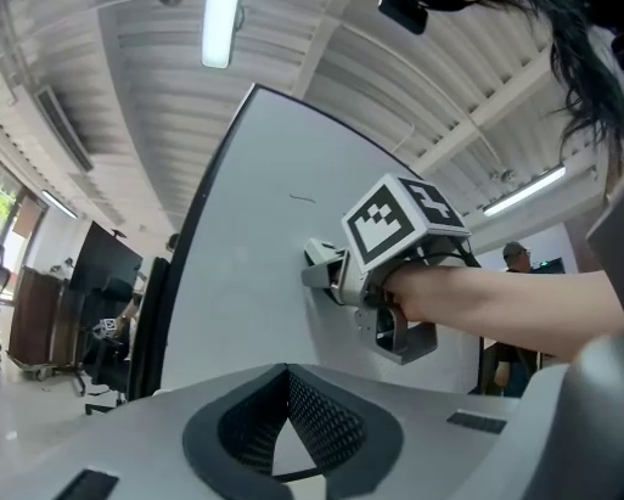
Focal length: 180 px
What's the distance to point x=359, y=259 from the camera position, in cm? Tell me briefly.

17.8 centimetres or so.

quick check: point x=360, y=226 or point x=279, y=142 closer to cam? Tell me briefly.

Point x=360, y=226 sits closer.

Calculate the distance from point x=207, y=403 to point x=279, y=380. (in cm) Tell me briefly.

approx 4.3 centimetres

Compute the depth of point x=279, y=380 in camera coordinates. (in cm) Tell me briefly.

Close to 8.5 centimetres.

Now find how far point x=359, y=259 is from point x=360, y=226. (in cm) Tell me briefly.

The distance is about 3.4 centimetres.

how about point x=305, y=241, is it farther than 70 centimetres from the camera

No.

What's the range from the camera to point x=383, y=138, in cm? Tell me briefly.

I'd estimate 183.3 centimetres.

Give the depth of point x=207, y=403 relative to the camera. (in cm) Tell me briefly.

About 5.0 centimetres.

